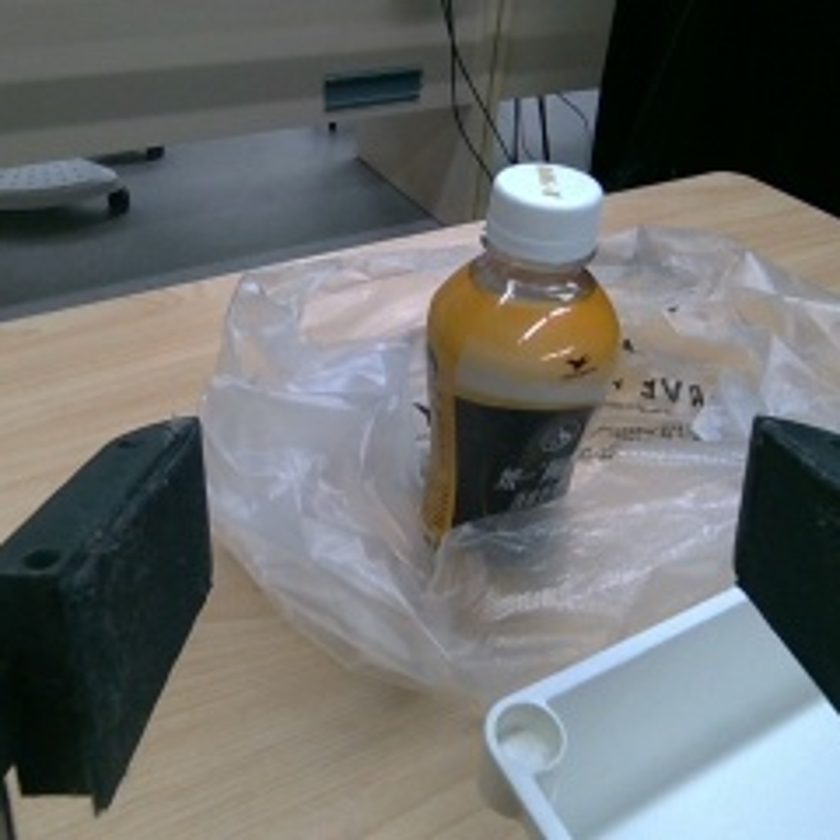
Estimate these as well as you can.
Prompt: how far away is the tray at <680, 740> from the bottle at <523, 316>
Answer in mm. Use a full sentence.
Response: The real-world distance between the bottle at <523, 316> and the tray at <680, 740> is approximately 143 millimeters.

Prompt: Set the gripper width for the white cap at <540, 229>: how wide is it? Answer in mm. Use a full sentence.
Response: The white cap at <540, 229> is approximately 29 millimeters in width.

